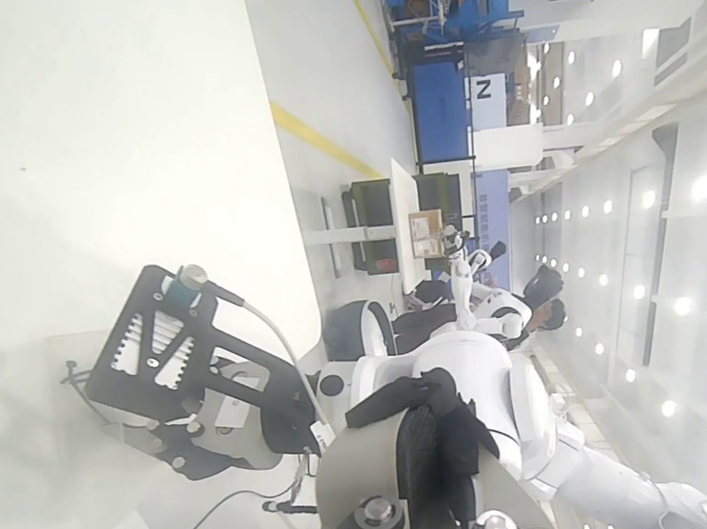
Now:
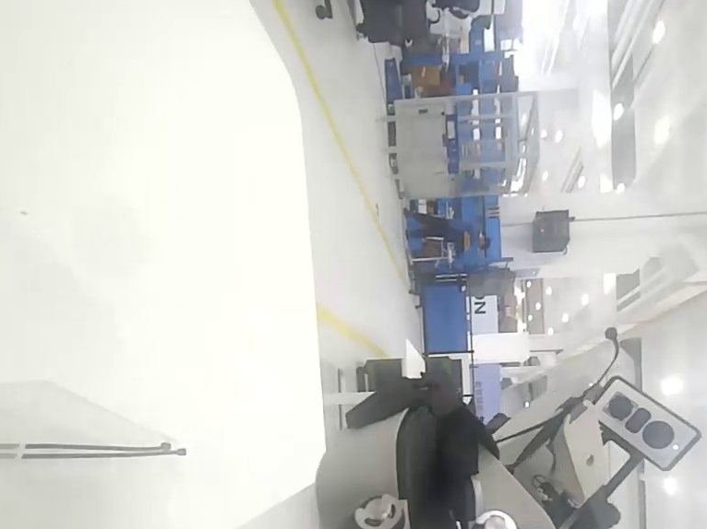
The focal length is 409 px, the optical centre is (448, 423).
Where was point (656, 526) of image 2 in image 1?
[661, 349]
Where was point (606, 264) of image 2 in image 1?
[648, 13]
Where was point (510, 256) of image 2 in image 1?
[521, 9]
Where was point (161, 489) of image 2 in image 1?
hidden
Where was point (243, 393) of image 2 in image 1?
[230, 279]
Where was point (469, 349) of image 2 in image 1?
[470, 154]
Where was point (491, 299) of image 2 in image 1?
[497, 78]
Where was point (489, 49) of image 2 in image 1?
out of view
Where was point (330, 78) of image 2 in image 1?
out of view
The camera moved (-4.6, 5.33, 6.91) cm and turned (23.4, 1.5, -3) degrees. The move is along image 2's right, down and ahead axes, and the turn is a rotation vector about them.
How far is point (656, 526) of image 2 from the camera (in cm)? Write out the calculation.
Match in image 1: (661, 349)
Lens distortion: small
With the camera's turn undone = (661, 349) rotated by (-23.4, -1.5, 3) degrees = (650, 530)
Parallax in x = 650 - 656 = -6 px, too small to triangulate
Depth by eye ≈ 590.6 cm
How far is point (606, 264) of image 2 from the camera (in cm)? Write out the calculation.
Match in image 1: (648, 13)
Lens distortion: small
With the camera's turn undone = (648, 13) rotated by (-23.4, -1.5, 3) degrees = (602, 270)
Parallax in y = 270 - 264 = 6 px, too small to triangulate
Depth by eye ≈ 588.7 cm
